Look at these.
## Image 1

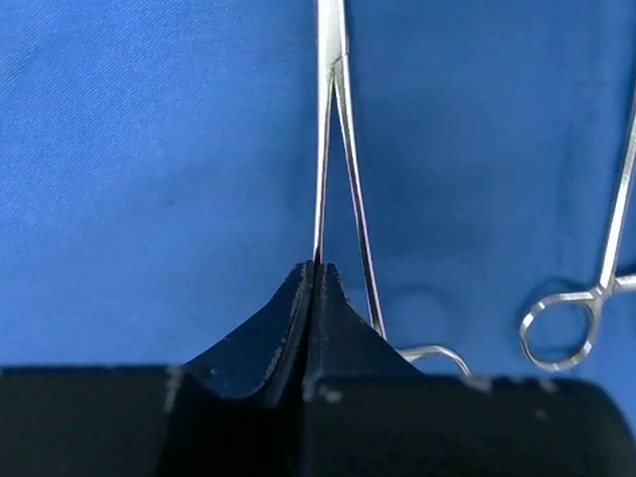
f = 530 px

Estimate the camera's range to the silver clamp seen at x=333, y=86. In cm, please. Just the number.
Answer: 14.8
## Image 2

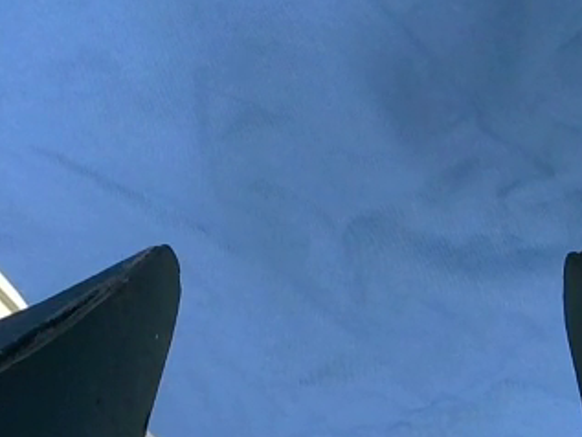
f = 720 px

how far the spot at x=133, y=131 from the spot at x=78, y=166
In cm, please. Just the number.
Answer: 2.9
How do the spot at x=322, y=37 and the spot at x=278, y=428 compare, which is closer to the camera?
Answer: spot at x=322, y=37
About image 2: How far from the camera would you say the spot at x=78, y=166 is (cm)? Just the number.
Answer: 27.3
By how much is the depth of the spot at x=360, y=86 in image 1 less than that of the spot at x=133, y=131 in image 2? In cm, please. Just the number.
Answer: 10.9
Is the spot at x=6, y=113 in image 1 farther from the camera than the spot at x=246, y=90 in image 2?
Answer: no
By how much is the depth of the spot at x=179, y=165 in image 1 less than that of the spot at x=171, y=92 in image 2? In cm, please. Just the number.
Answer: 8.5
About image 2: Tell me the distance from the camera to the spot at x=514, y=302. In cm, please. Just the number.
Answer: 24.3
